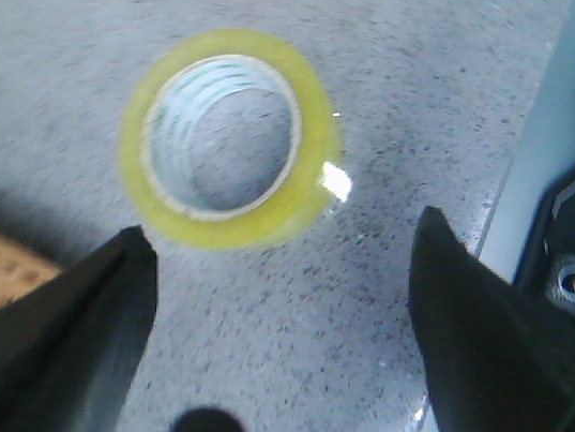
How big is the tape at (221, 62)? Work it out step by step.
Actual span ≈ 10.9 cm
Edges: (122, 177), (330, 108)
Span in pixels = sqrt((330 - 122)^2 + (177 - 108)^2) = 219 px
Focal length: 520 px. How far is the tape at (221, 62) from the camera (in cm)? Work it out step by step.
Depth = focal length * actual span / span in pixels = 520 * 10.9 / 219 = 25.9 cm
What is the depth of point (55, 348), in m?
0.07
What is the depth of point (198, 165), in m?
0.31
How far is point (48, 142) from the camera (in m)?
0.33
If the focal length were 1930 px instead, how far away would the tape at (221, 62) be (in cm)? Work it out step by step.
Depth = focal length * actual span / span in pixels = 1930 * 10.9 / 219 = 96.1 cm
